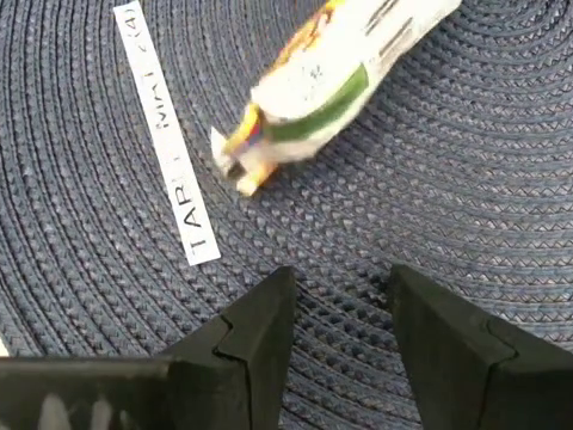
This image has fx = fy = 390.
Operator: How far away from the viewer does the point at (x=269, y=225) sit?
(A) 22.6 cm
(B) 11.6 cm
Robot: B
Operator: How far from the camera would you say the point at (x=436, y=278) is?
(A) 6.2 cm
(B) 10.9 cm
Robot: B
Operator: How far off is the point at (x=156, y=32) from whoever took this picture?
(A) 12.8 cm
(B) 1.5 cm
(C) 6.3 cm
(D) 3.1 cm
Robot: A
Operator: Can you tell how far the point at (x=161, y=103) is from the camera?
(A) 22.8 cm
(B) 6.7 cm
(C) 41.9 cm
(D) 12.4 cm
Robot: D
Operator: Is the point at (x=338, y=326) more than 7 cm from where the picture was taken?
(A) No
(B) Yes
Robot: B
